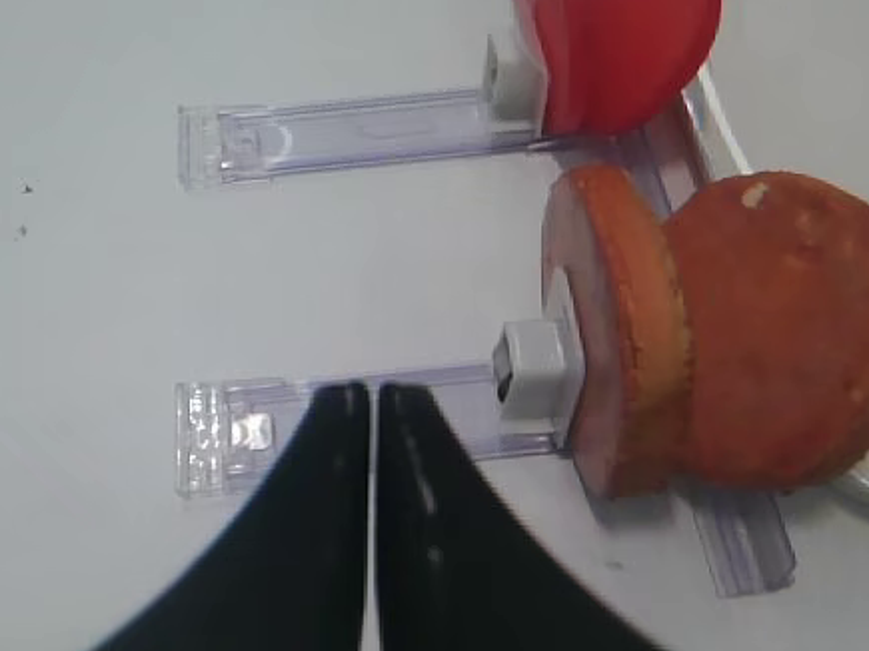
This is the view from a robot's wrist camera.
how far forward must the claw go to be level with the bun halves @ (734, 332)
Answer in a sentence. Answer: The bun halves @ (734, 332) lies ahead of the gripper tips, along the gripper axis, by 15.1 centimetres.
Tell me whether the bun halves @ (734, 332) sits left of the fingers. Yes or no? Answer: no
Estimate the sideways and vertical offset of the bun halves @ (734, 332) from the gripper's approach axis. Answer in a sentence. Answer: The sideways and vertical offset from the gripper's axis to the bun halves @ (734, 332) is 10.9 centimetres right and 7.3 centimetres down.
